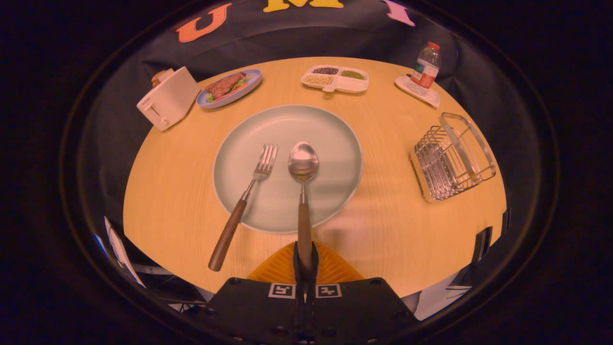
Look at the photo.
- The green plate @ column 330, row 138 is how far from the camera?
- 8.6 inches
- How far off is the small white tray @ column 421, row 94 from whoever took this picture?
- 10.8 inches
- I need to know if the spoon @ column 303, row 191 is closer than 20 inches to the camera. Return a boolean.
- true
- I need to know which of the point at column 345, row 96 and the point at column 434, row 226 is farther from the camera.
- the point at column 345, row 96
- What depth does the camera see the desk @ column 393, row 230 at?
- 6.3 inches
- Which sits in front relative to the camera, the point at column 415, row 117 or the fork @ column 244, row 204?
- the fork @ column 244, row 204
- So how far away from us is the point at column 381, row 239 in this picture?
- 6.2 inches
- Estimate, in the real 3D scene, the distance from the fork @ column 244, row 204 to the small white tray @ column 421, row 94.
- 19.2 inches
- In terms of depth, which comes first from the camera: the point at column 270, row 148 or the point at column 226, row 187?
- the point at column 226, row 187
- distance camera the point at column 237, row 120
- 10.6 inches
